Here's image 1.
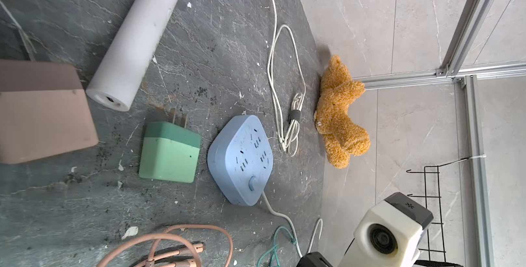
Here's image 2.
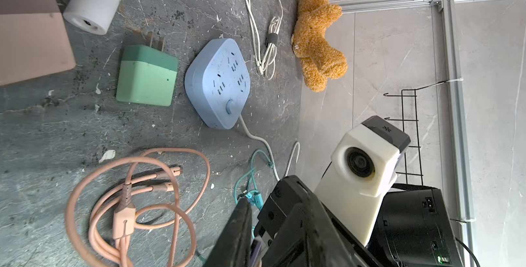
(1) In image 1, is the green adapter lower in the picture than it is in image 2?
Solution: yes
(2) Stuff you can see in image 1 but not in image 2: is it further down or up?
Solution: up
